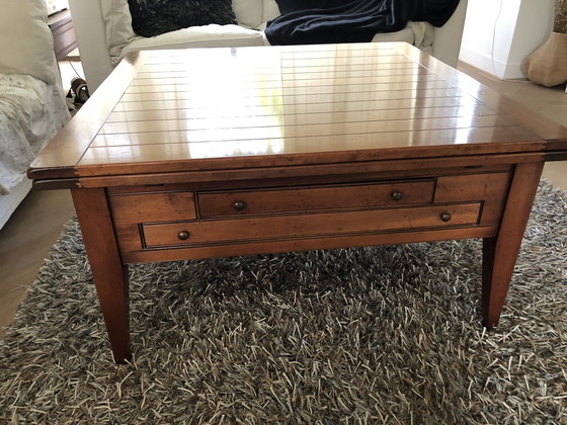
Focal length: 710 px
The camera is separated from the table leg seen at 105,265 by 1.3 m.
In this photo, of the point at 101,205 and the sofa cushion seen at 199,38, the one closer to the camera is the point at 101,205.
The wide drawer seen at 306,224 appears at a camera distance of 1.4 m.
Between the point at 419,32 and the point at 134,160, the more distant from the lens is the point at 419,32.
The distance from the camera to the point at 562,216 is 1.9 m.
